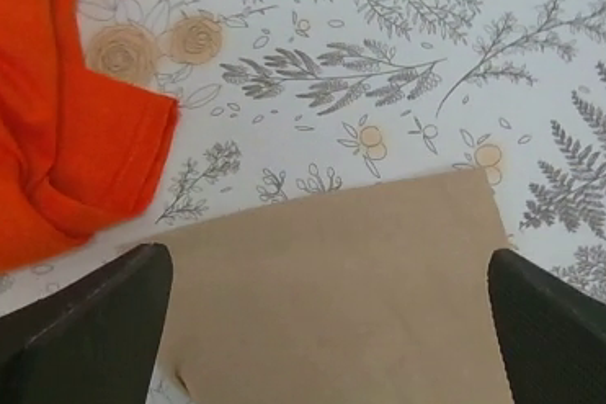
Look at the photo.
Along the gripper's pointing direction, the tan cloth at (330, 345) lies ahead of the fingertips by 5 centimetres.
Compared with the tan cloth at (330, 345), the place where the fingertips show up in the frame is higher.
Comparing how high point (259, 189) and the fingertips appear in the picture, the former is higher.
